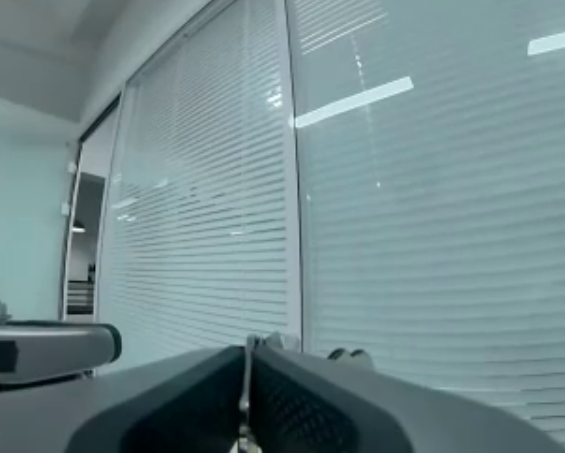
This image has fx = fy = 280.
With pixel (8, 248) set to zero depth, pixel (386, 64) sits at -92.8 cm.
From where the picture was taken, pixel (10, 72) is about 149.1 cm away.
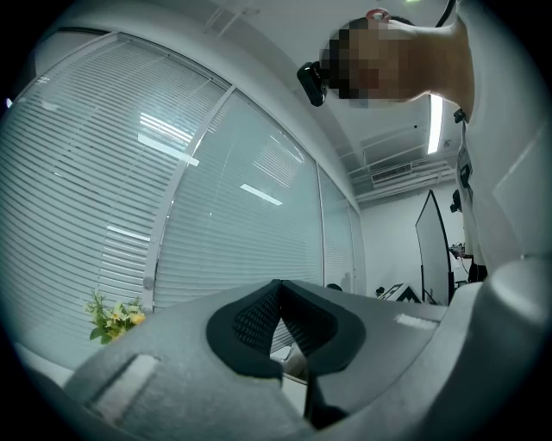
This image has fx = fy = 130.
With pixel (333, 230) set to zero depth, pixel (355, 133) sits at 55.2 cm.
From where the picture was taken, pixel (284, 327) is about 57.8 cm away.
